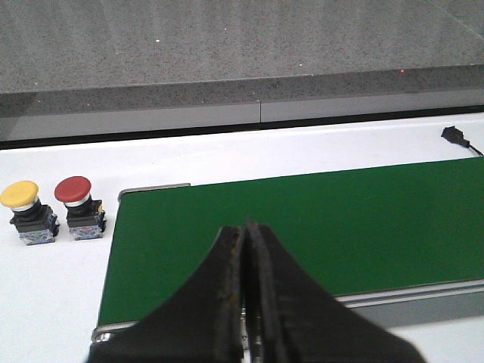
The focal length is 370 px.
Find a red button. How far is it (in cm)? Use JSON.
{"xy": [72, 188], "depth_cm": 41.2}
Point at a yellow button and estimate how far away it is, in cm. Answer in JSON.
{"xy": [20, 193], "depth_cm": 40.7}
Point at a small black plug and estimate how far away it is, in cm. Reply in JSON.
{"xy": [452, 134], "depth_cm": 56.2}
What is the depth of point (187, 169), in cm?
53.9
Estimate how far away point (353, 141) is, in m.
0.575
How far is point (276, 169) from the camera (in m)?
0.534
